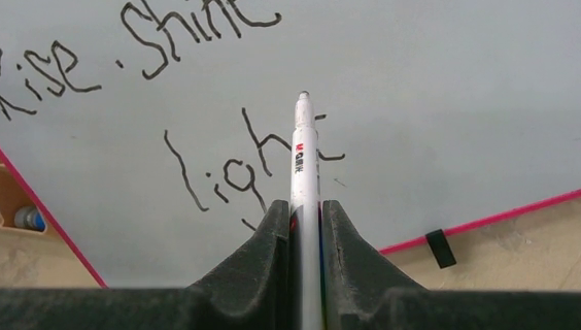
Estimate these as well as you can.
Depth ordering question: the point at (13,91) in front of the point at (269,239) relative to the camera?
no
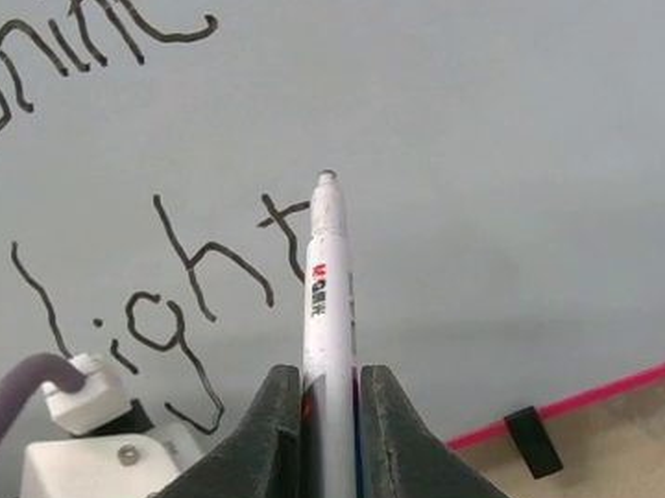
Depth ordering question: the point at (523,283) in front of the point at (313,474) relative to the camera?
no
